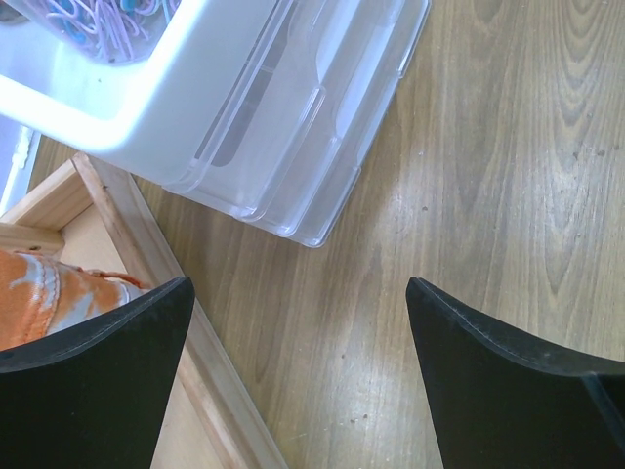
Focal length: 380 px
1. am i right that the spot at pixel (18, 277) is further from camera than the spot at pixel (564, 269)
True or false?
False
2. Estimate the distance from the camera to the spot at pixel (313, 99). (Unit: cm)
18.9
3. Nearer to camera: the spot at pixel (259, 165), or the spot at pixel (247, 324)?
spot at pixel (259, 165)
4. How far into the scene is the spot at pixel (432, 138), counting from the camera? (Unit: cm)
31.0
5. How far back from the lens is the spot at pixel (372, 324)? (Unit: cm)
30.3
